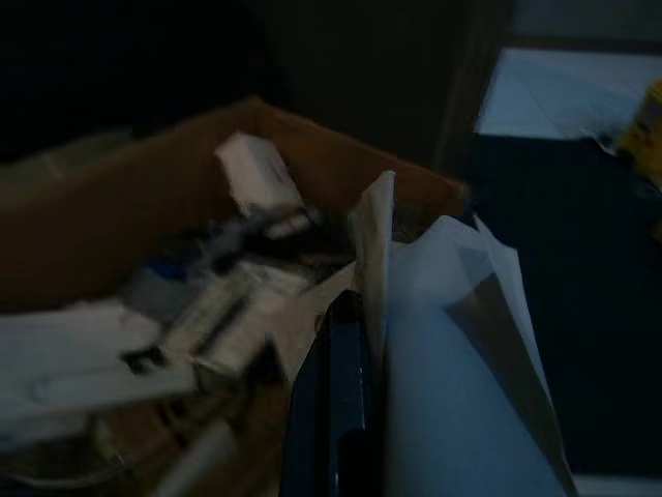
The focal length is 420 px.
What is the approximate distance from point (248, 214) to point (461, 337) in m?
0.440

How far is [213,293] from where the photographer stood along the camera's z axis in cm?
39.5

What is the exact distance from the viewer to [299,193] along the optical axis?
569mm

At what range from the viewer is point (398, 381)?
0.078 metres

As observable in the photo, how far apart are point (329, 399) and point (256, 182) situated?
0.476 metres

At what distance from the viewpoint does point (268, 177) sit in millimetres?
531

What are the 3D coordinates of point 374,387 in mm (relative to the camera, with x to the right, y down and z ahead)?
(8, 26, 79)

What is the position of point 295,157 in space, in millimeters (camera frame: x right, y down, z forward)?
(-51, -117, 552)

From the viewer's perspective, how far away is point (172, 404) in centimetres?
34.2

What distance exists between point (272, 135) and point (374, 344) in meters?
0.508

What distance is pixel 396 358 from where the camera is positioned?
0.276ft

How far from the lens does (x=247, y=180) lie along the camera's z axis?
0.528 m

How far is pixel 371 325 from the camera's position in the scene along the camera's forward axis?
9.5 centimetres

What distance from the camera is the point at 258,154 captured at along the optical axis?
0.541 metres

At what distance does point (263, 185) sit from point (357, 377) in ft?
1.529

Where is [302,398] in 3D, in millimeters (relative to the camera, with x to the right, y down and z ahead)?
(-5, 26, 73)
